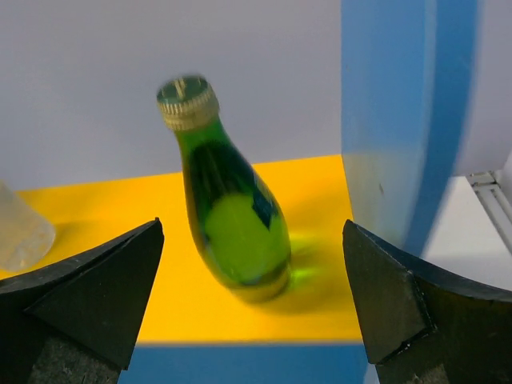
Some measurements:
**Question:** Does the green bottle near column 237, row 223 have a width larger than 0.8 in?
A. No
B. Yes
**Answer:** B

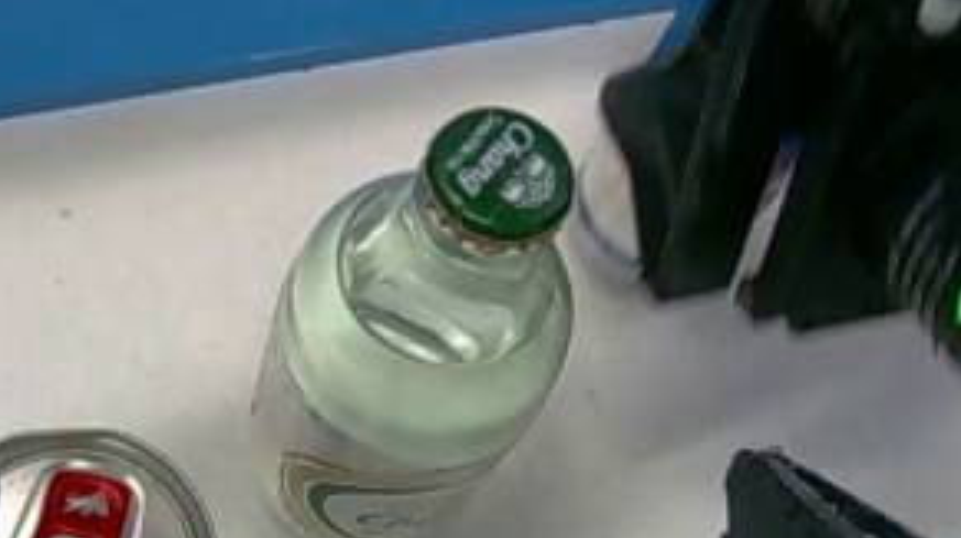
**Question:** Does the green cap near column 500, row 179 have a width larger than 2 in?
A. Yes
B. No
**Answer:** B

